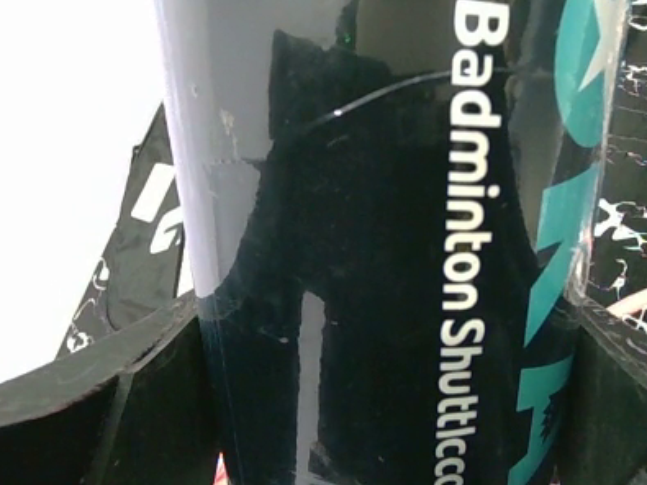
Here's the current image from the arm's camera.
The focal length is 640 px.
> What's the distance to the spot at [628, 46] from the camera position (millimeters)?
356 millimeters.
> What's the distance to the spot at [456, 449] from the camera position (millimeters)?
94 millimeters.
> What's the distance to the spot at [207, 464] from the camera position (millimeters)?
112 millimeters.
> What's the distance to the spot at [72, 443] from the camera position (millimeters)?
68 millimeters.
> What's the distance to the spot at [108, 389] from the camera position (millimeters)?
83 millimeters.
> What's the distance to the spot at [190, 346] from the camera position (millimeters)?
105 millimeters.
